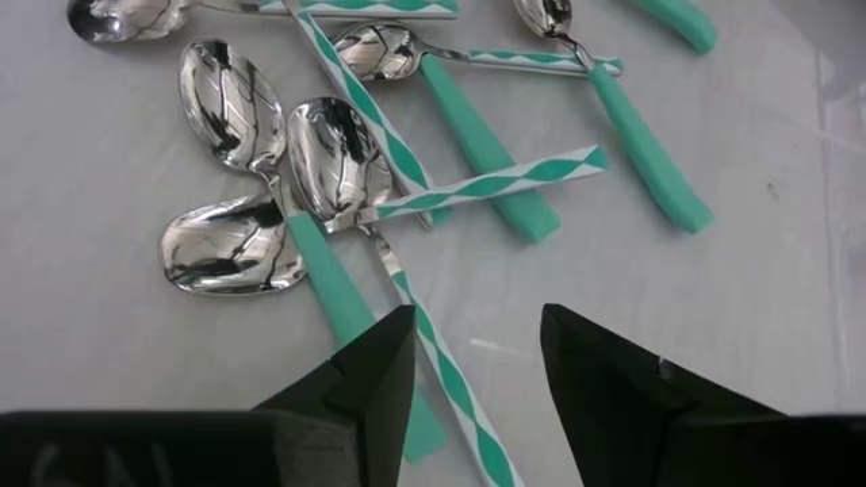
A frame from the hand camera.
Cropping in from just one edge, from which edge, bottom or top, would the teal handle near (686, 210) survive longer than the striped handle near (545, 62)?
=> Top.
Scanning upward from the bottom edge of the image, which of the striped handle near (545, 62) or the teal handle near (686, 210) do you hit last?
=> The striped handle.
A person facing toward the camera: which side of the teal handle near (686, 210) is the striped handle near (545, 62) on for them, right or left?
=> Right.
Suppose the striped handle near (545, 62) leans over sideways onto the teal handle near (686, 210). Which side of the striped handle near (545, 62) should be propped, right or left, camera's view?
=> Right.
